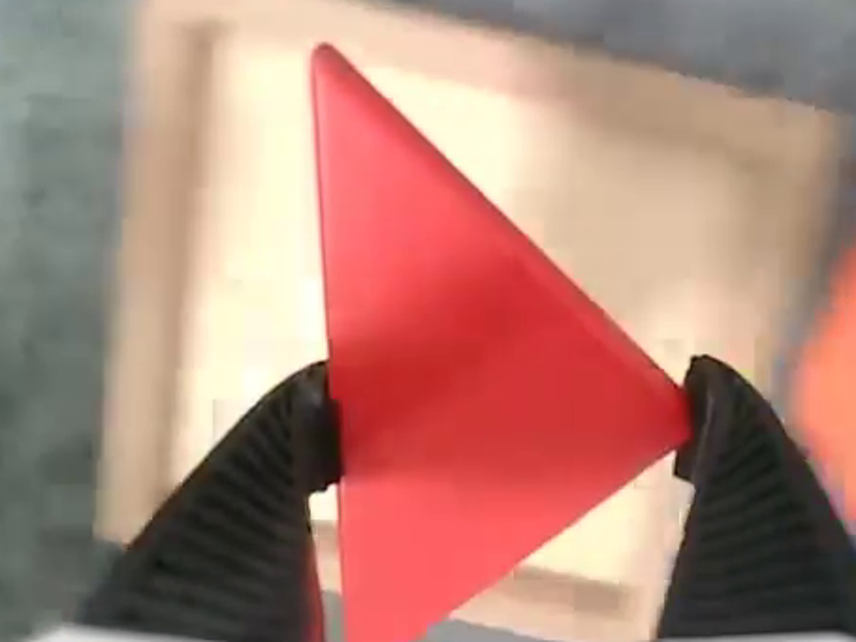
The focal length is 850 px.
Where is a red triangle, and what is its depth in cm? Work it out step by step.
Position in the image: (429, 307)
Edge pixels: (330, 359), (626, 338)
Apparent span = √((626 - 330)² + (359 - 338)²) = 297 px
True span ≈ 3.9 cm
Depth = focal length × true span / apparent span = 850 × 3.9 / 297 = 11.2 cm
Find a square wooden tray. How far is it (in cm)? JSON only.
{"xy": [153, 287], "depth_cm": 17.0}
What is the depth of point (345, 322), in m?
0.108
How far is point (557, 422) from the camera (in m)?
0.116
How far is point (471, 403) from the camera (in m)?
0.114
